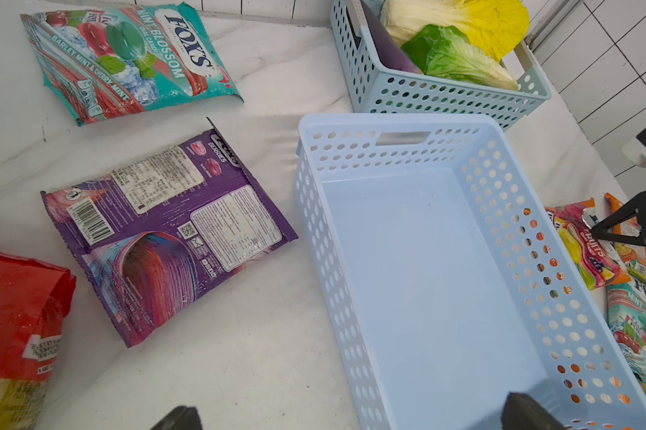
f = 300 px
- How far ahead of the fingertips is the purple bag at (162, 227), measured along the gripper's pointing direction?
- Approx. 16.2 cm
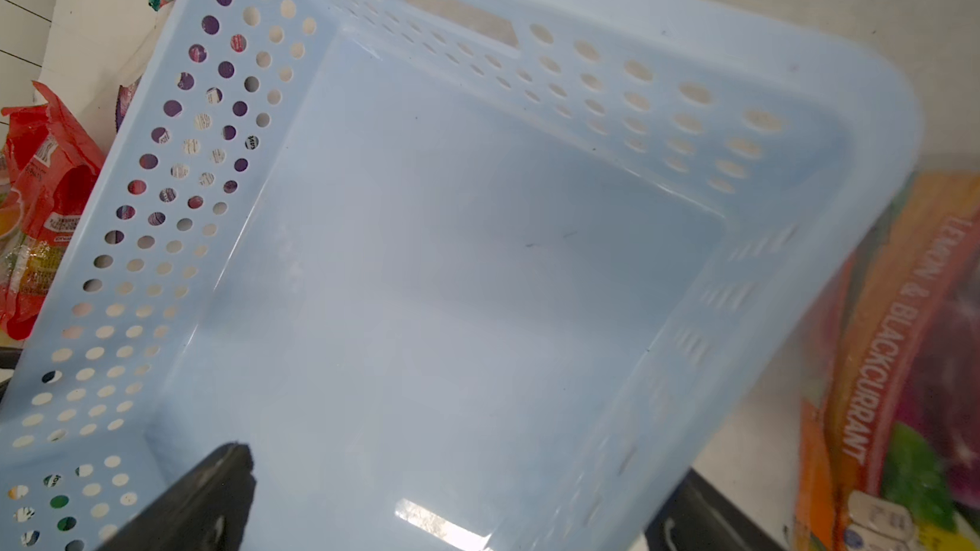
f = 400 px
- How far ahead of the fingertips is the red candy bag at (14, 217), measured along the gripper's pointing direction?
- Approx. 23.2 cm
